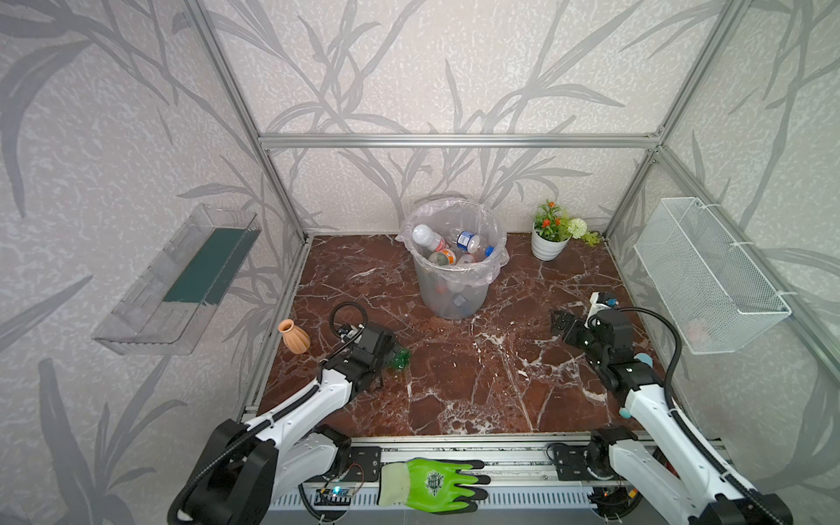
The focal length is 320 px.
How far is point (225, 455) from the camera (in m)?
0.40
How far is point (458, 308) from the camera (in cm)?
95.4
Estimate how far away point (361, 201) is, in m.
1.16
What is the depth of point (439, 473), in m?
0.72
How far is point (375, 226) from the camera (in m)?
1.25
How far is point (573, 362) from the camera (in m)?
0.92
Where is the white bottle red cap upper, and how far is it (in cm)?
(423, 234), 87.2 cm
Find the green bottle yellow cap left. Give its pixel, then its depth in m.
(404, 358), 0.876 m
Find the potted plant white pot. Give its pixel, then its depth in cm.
(543, 250), 109.4 cm
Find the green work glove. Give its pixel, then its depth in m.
(421, 484), 0.714 m
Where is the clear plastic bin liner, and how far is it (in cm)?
(440, 216), 93.6 cm
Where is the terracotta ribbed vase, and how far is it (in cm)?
(297, 340), 87.5 cm
